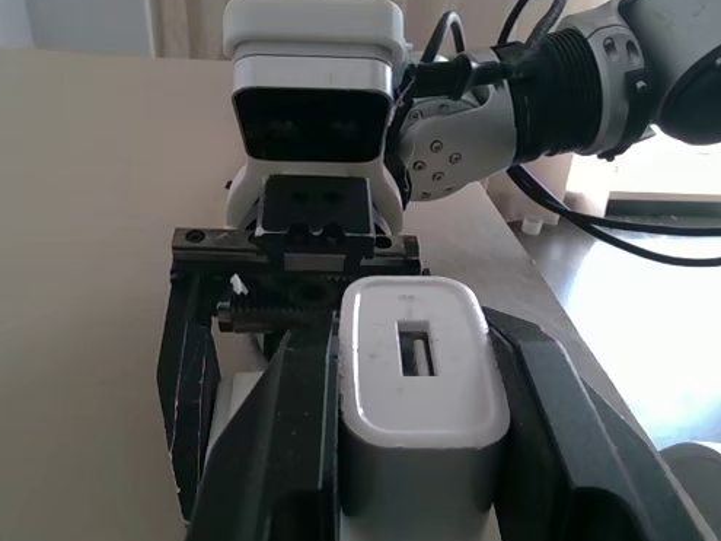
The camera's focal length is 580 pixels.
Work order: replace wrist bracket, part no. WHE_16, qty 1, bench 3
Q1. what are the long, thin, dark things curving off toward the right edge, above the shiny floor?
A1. They're black cables running from the robot arm.

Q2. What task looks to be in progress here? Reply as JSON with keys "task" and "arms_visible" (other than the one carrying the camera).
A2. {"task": "holding a small rounded device with a slot in its top between the gripper jaws, with another robot arm facing it", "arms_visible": 1}

Q3. i need the depth for pixel [597, 406]
A3. 6.9cm

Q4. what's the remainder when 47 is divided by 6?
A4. The remainder is 5, since 6 times 7 is 42.

Q5. Give me the depth of pixel [273, 432].
A5. 6.4cm

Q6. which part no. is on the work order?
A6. Part no. WHE_16

Q7. From where this photo was taken, how far away is pixel [638, 80]?
A7. 25.6cm

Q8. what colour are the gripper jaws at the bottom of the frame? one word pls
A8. Black

Q9. What's the camera's distance to the small white rounded charger at [410, 401]?
A9. 7.6cm

